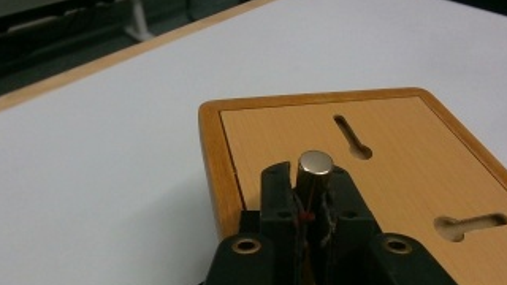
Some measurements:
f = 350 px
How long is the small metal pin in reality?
Probably 16 millimetres.
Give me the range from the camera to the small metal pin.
90 millimetres from the camera.
